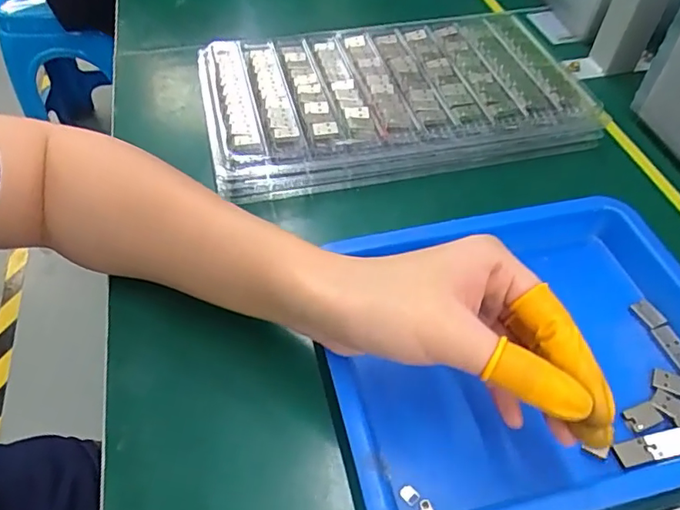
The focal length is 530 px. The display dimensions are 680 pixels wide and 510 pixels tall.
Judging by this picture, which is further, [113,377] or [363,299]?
[113,377]

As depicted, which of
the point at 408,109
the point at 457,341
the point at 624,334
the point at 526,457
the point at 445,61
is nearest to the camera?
the point at 457,341

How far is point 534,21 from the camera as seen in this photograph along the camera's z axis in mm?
550

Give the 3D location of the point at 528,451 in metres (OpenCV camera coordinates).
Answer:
(0.094, 0.098, 0.262)

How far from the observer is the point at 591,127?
40.7 centimetres

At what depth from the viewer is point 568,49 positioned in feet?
1.703

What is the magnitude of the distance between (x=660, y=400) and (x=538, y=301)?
11.7 cm

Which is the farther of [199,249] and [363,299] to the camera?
[199,249]

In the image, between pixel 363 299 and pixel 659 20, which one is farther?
pixel 659 20

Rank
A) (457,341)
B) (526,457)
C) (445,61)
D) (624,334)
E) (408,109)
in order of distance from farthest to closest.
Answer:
(445,61)
(408,109)
(624,334)
(526,457)
(457,341)

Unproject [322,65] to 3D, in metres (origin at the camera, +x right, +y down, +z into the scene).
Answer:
(-0.015, -0.158, 0.446)

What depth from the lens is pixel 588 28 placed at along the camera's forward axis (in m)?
0.506

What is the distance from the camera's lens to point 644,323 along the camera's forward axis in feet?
1.019

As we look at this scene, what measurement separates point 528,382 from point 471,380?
6.4cm

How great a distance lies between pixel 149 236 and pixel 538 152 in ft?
0.953

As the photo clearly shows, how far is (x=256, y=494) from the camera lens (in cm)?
25.2

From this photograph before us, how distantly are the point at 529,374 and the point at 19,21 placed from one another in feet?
4.600

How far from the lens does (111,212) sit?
0.293 metres

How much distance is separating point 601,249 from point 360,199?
0.548 ft

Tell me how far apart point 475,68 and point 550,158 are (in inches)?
3.77

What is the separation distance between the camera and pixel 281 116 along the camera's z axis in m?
0.392

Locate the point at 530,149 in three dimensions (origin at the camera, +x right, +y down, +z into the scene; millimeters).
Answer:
(144, -79, 404)

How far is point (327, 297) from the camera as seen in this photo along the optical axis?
0.225 meters
